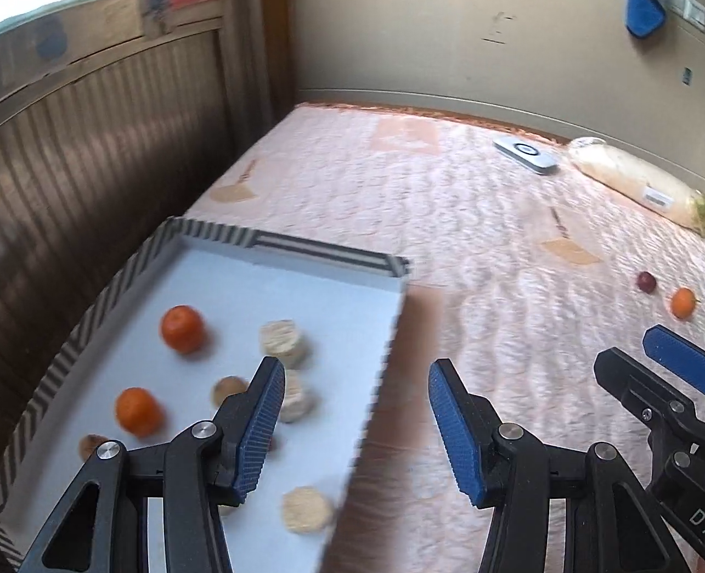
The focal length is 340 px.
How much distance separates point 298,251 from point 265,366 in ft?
0.530

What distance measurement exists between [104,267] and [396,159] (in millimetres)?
408

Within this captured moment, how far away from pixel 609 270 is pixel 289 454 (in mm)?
347

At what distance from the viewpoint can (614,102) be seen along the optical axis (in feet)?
1.799

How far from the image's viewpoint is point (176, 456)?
6.3 cm

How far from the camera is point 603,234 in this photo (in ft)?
1.074

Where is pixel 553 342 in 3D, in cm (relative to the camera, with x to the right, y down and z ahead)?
(15.7, 4.4, 22.9)

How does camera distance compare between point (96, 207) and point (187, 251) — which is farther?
point (96, 207)

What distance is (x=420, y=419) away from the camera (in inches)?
7.66

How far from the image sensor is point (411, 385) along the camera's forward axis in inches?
8.31

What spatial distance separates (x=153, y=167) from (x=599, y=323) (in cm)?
57.6

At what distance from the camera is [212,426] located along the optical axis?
7.5 centimetres

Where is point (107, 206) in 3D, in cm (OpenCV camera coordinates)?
(-31.0, -10.1, 33.7)

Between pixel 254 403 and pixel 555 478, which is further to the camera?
pixel 254 403

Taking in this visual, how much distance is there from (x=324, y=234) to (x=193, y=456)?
0.266 metres

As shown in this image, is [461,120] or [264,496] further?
[461,120]

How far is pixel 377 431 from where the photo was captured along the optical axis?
190 mm

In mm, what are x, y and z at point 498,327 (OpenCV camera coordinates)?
(112, 32, 241)

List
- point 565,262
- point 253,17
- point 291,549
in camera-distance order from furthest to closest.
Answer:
point 253,17, point 565,262, point 291,549

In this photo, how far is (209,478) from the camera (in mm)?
63

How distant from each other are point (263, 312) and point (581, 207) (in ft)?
1.335

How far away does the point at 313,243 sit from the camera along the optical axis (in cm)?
25.3

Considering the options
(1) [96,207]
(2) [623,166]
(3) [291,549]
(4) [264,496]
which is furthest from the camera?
(2) [623,166]
